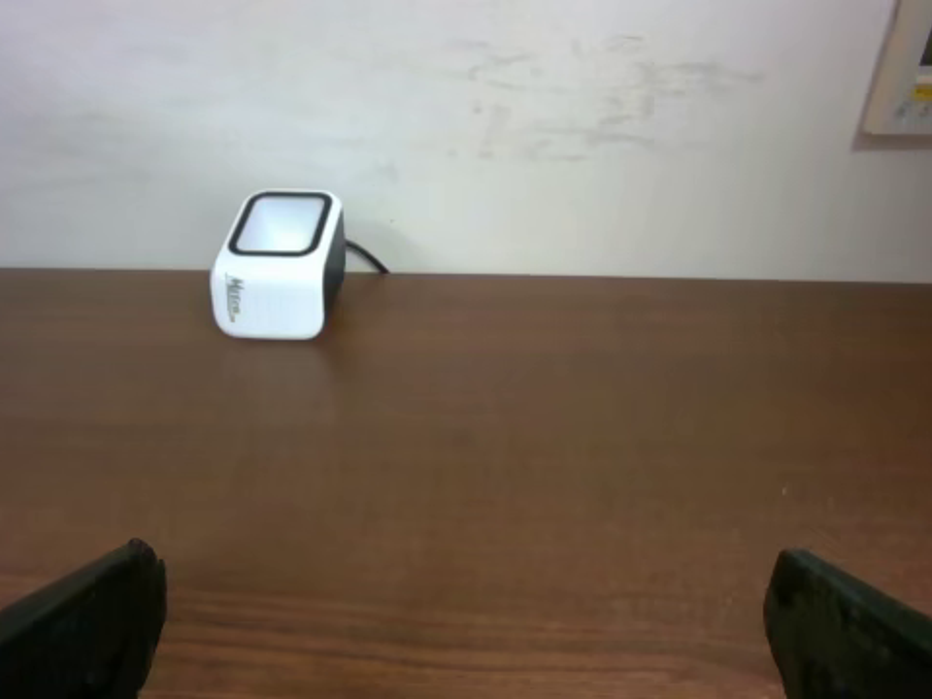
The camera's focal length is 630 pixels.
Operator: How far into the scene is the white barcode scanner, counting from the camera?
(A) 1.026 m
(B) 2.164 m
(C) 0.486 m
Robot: C
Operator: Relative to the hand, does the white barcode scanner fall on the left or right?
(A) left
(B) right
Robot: A
